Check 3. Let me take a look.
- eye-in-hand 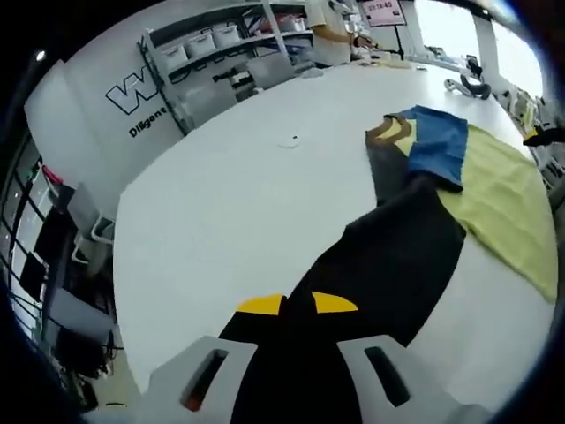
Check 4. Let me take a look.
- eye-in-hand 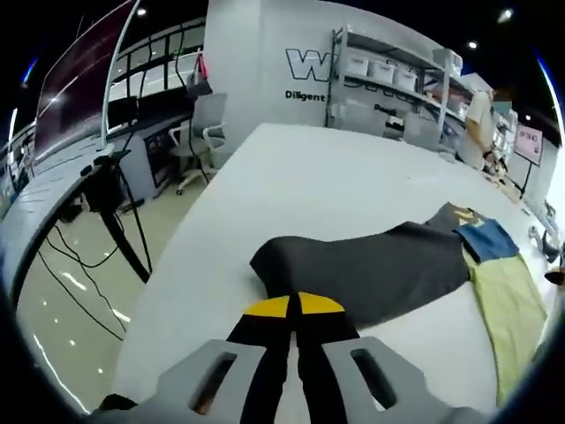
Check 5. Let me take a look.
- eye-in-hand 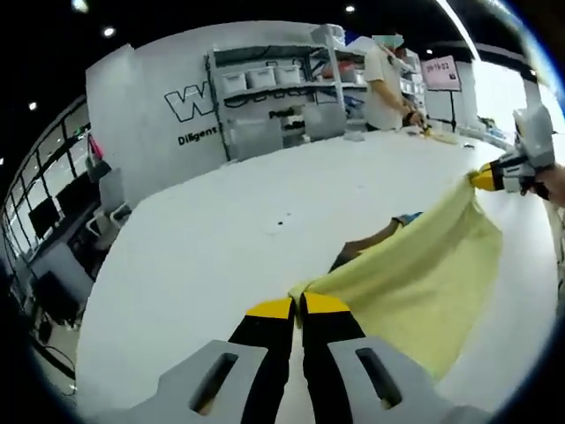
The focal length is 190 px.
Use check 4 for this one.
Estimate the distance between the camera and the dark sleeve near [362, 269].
18.2 cm
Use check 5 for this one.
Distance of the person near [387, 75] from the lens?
91.5 cm
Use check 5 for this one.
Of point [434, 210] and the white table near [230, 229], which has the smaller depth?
point [434, 210]
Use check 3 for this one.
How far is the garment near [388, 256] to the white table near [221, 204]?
23.9 cm
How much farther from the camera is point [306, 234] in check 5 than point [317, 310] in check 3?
23.2 cm
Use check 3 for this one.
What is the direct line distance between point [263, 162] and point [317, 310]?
28.3 cm
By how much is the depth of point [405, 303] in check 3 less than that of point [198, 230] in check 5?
25.5 cm
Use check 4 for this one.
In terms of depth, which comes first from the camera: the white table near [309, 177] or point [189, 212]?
point [189, 212]
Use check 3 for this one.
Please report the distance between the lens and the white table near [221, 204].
27.9 cm
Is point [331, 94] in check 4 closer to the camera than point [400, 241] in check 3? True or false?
false
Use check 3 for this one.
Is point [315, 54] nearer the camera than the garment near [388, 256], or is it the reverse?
the garment near [388, 256]
